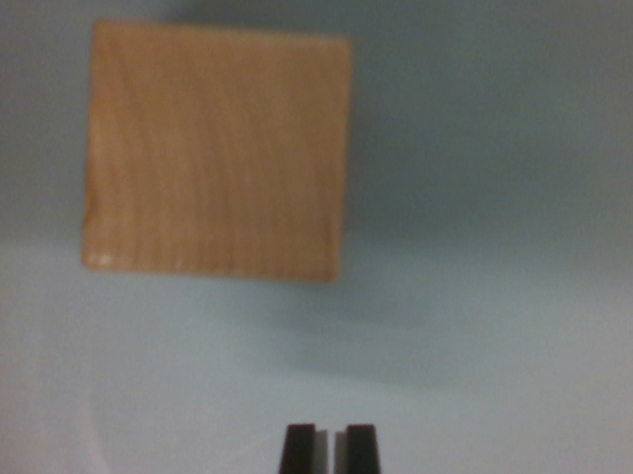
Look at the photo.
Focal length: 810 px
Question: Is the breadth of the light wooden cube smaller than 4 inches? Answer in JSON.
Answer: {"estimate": true}

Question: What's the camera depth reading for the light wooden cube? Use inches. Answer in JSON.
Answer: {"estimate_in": 5.4}

